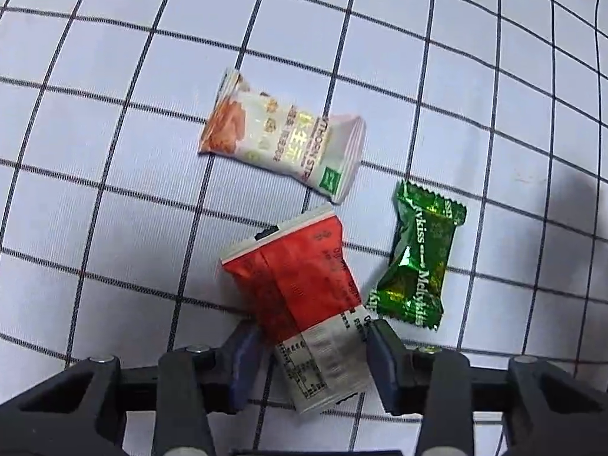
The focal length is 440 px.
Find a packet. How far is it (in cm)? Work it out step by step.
Position in the image: (248, 126)
Endpoints: (213, 109), (358, 163)
Size in the image = √((358 - 213)² + (163 - 109)²) = 155 px
Real size ≈ 6.2 cm
Depth = focal length · real size / size in the image = 440 · 6.2 / 155 = 17.6 cm
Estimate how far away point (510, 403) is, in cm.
8.6
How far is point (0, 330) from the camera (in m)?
0.145
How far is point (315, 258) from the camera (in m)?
0.152
